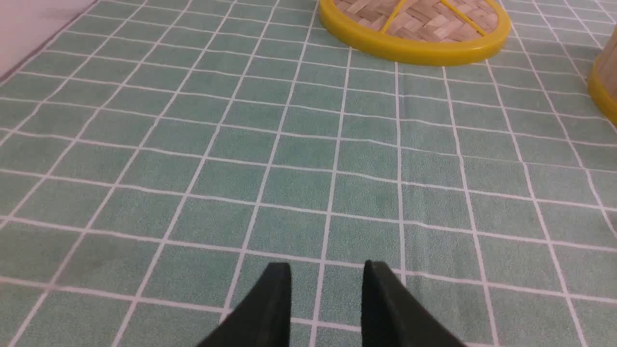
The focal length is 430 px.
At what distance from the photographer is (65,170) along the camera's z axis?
303 millimetres

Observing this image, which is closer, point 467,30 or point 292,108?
point 292,108

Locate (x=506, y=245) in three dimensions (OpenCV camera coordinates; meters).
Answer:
(0.126, 0.042, 0.281)

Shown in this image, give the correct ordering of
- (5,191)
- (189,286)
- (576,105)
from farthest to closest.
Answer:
1. (576,105)
2. (5,191)
3. (189,286)

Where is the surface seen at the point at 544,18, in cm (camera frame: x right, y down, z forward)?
(30.2, -20.7, 56.3)

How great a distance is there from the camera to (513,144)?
1.179ft

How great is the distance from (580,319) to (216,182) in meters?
0.237

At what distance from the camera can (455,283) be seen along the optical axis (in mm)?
256

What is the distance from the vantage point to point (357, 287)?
0.249 metres

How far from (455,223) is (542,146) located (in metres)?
0.130

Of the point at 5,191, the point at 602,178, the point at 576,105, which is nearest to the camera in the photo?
the point at 5,191

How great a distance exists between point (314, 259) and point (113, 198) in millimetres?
139

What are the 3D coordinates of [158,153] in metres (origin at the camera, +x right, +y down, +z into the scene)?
(-0.112, -0.018, 0.321)

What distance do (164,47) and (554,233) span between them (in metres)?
0.379

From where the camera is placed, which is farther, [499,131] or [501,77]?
[501,77]

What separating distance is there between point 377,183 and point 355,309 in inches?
4.08

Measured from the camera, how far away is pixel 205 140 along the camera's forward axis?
0.335m

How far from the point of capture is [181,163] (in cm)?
31.6

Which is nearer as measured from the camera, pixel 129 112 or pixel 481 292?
pixel 481 292

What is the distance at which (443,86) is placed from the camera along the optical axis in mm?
419

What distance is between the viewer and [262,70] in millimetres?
416

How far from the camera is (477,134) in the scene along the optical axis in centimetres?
36.6
